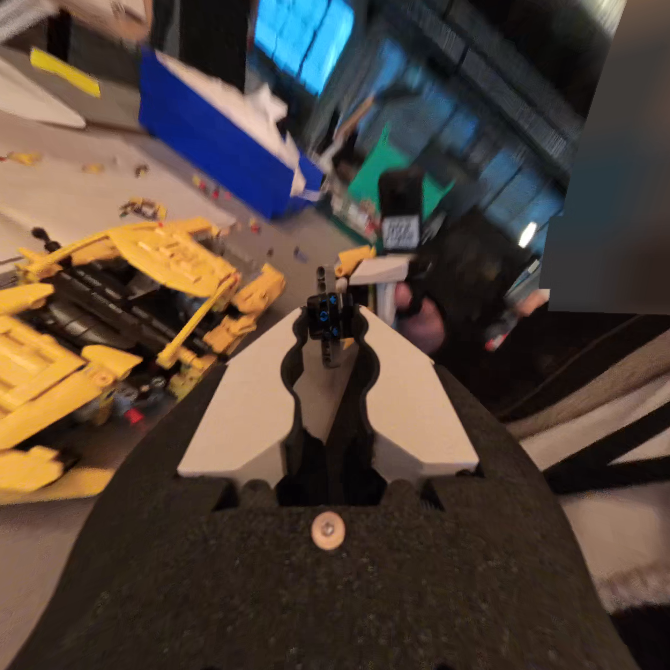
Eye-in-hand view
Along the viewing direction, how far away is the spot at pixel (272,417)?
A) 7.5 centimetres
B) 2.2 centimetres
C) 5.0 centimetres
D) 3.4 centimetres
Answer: A)
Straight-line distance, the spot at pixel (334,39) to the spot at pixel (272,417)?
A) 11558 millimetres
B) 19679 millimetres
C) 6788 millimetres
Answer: C)
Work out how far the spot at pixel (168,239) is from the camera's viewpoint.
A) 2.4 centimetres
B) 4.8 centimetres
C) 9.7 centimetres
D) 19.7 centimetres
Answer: D)
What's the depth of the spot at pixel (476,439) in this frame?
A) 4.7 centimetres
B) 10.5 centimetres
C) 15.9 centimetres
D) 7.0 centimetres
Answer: D)
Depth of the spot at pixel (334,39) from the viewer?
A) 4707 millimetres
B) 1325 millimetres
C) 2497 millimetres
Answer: A)
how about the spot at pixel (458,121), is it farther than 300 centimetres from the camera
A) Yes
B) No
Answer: A)
